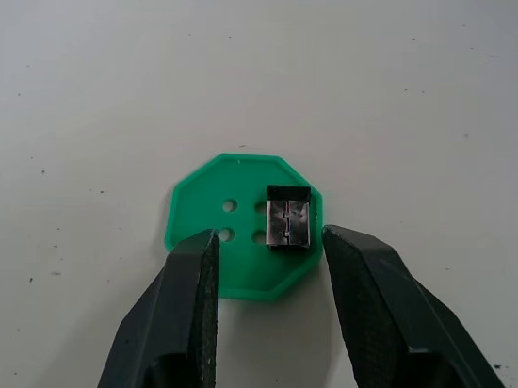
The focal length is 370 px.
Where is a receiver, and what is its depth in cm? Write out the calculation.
Position in the image: (287, 218)
Opposite edges: (287, 245), (289, 185)
Size in pixels = √((289 − 287)² + (245 − 185)²) = 60 px
Actual size ≈ 1.8 cm
Distance from the camera = focal length × actual size / size in pixels = 370 × 1.8 / 60 = 11.1 cm
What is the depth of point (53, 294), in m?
0.112
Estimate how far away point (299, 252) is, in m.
0.108
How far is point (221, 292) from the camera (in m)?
0.103
